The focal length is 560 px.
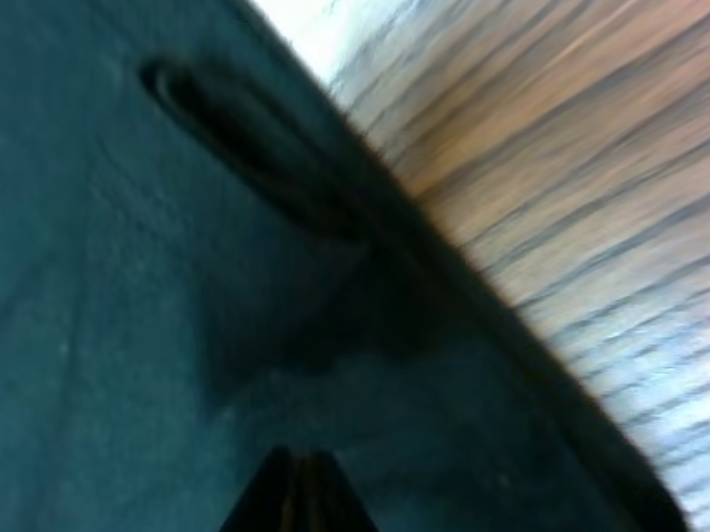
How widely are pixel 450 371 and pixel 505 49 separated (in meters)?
0.060

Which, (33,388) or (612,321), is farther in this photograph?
(33,388)

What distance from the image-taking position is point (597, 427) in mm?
115

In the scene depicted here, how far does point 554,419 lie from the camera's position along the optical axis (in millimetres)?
115

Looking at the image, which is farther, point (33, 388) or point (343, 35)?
point (33, 388)

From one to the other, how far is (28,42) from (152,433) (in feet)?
0.291

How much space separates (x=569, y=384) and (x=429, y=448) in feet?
0.102

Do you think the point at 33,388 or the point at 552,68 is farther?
the point at 33,388

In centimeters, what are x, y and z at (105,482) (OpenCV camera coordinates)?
(-6.3, 5.5, 13.5)

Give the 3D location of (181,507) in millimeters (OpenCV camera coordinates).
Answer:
(-43, 60, 134)

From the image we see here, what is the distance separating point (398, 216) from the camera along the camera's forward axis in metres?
0.105

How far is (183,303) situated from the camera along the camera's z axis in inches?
4.58

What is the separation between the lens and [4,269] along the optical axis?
4.69 inches

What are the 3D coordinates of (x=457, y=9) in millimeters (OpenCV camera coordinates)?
(16, -42, 93)

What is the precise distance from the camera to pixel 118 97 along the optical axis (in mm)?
104

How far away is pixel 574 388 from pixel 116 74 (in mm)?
107

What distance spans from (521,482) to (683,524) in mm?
33

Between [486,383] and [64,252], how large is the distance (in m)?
0.093

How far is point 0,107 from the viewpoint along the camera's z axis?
10.7 cm

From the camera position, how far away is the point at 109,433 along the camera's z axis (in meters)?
0.130

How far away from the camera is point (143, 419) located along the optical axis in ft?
0.418
